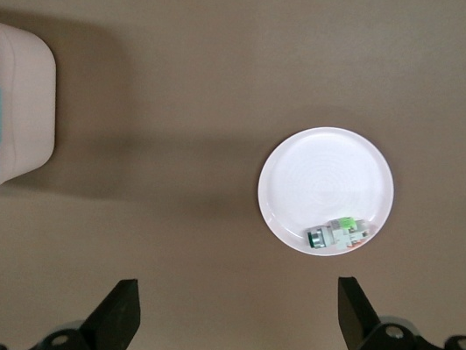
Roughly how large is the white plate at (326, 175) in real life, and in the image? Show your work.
Physical size ~ 18.4 cm
Edge pixels: (258, 191), (392, 191)
Apparent size = 392 - 258 = 134 px
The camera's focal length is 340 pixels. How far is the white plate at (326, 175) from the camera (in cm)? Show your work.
Distance from the camera = focal length * physical size / apparent size = 340 * 18.4 / 134 = 46.7 cm
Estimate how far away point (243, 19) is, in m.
0.45
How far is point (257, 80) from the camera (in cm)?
46.5
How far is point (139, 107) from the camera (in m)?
0.49
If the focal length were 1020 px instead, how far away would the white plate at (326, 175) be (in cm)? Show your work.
Distance from the camera = focal length * physical size / apparent size = 1020 * 18.4 / 134 = 140.1 cm
